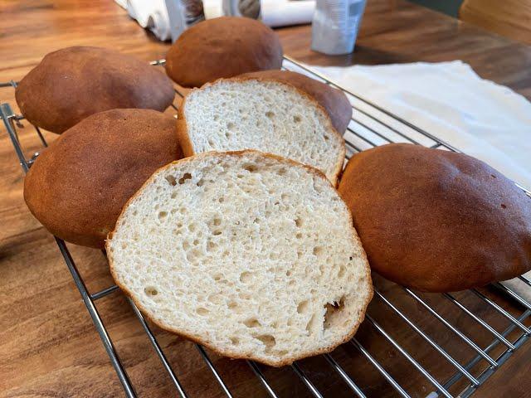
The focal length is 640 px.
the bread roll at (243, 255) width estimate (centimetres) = 12.3
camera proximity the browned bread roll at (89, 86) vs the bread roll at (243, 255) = bread roll
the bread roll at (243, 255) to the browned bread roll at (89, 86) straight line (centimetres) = 16.1
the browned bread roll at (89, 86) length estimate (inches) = 3.7
